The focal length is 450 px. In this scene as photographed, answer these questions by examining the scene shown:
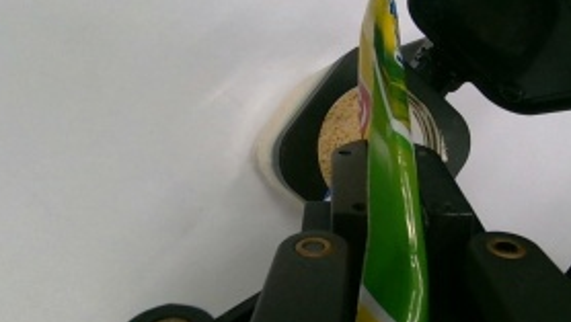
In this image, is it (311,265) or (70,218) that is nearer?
(311,265)

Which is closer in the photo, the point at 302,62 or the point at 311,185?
the point at 311,185

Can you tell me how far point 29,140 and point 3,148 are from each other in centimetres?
1.2

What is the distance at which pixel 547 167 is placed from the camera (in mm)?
301

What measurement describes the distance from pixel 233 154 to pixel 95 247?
85 millimetres

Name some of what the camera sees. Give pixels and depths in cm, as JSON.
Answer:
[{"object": "black round container", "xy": [298, 146], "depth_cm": 18.0}]

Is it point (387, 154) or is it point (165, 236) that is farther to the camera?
point (165, 236)

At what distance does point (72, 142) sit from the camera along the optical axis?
0.782ft

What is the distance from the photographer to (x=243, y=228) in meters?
0.258

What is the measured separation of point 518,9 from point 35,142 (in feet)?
0.734

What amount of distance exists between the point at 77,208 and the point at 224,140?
8.2 cm

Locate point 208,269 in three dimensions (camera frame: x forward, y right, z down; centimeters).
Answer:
(25.5, -4.2, 6.1)

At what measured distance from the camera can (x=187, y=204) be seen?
9.88 inches

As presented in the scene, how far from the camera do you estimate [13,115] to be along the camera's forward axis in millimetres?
232

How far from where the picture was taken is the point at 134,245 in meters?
0.246

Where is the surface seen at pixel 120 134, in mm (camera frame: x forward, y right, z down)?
(243, -85, -14)

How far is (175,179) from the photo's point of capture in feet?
0.818

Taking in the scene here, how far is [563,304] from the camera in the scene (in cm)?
5.7
